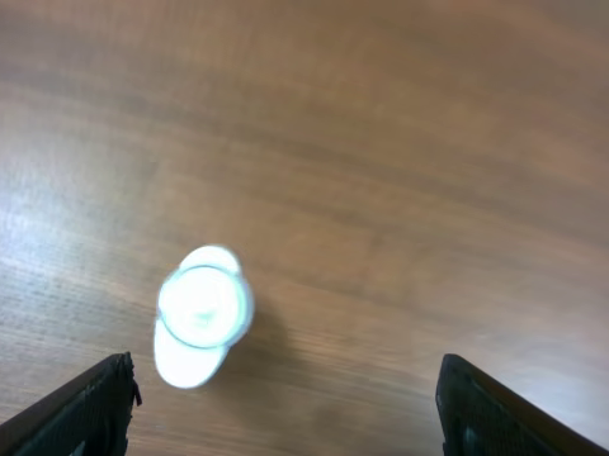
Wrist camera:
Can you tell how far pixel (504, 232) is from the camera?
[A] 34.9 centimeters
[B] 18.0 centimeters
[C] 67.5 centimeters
[A]
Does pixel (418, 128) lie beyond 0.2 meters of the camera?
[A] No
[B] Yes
[B]
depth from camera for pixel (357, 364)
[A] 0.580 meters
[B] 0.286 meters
[B]
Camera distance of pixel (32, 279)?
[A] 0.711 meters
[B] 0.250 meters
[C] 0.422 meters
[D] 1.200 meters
[B]
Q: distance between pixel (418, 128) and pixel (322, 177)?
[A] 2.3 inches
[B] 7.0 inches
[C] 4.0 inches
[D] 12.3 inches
[C]
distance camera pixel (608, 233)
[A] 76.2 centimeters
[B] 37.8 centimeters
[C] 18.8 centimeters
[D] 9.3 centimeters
[B]
